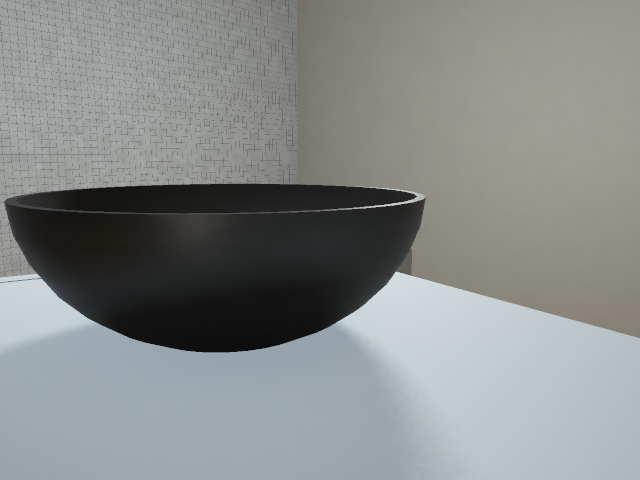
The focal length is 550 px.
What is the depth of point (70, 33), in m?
2.588
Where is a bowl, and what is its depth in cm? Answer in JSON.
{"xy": [216, 257], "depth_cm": 13.3}
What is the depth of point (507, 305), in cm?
23.2
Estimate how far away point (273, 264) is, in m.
0.138
